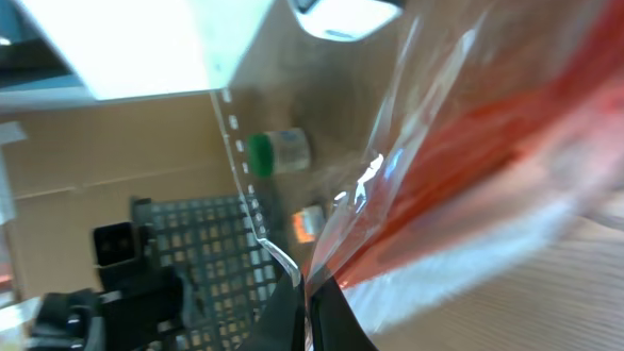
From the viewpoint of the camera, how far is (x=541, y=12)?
0.624 ft

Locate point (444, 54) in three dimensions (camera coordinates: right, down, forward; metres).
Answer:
(0.099, -0.090, 0.258)

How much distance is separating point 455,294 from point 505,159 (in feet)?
0.446

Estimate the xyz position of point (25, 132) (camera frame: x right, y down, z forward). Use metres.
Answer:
(-0.733, -0.110, 0.849)

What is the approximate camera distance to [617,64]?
6.51 inches

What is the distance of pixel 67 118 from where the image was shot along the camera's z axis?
886 millimetres

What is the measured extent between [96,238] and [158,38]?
0.453 metres

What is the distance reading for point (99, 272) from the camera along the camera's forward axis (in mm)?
334

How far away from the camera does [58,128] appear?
0.877 m

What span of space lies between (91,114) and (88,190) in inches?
8.16

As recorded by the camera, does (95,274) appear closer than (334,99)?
No

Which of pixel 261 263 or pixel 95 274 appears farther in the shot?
pixel 95 274

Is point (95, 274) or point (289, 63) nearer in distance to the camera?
point (289, 63)

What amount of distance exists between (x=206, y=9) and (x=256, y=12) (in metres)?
0.088

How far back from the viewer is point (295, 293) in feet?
0.265

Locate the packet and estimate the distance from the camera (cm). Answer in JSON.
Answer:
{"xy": [496, 159], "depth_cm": 22.6}

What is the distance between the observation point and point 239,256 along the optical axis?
66.8 centimetres

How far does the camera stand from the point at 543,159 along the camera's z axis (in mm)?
201
